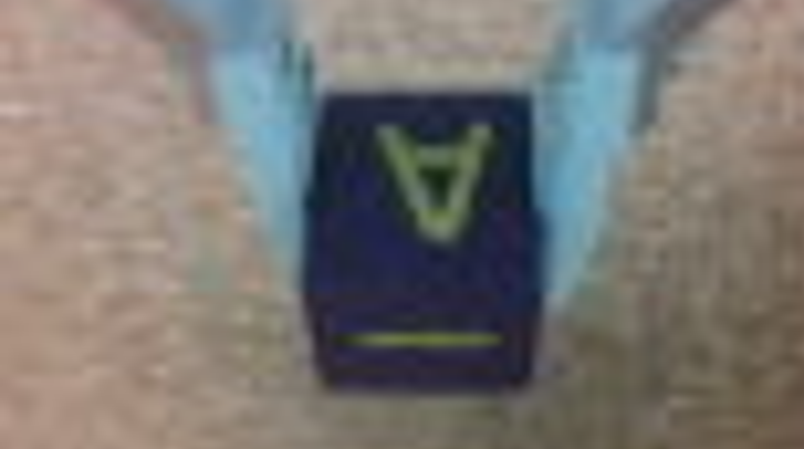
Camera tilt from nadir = 31 degrees
